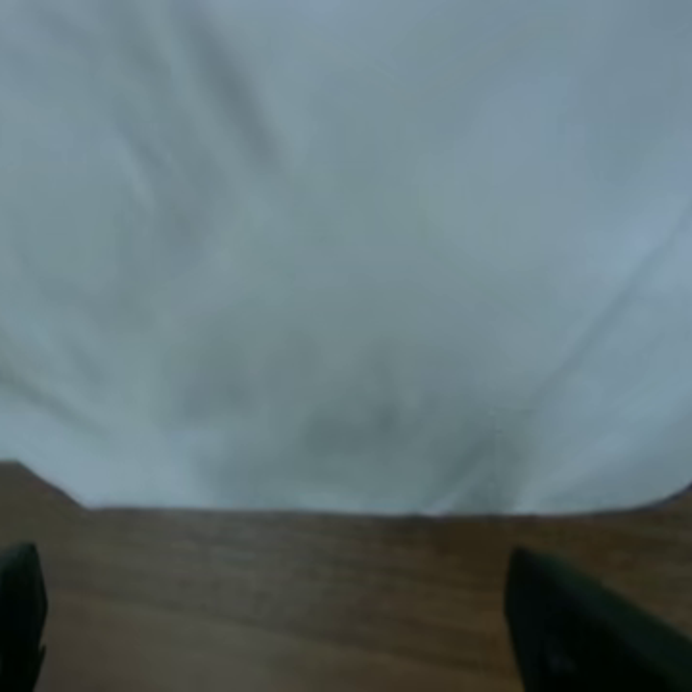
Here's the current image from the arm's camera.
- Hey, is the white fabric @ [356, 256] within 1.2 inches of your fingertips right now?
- No.
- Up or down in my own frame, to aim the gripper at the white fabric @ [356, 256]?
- Up.
